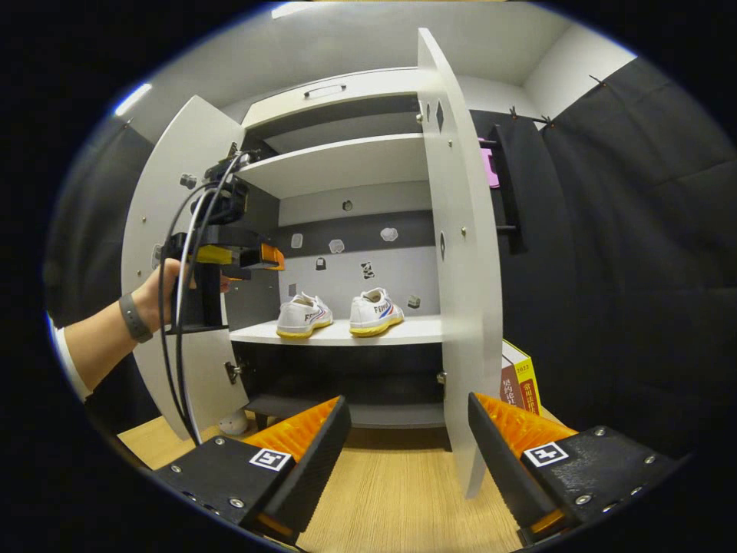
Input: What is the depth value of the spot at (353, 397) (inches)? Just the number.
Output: 20.0
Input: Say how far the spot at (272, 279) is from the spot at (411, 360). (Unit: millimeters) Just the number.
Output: 504
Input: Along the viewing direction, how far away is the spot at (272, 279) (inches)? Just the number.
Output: 28.8
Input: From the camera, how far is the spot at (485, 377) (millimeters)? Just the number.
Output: 146
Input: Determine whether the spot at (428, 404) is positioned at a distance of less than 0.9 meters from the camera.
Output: Yep
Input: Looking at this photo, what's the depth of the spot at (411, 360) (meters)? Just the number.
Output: 0.653
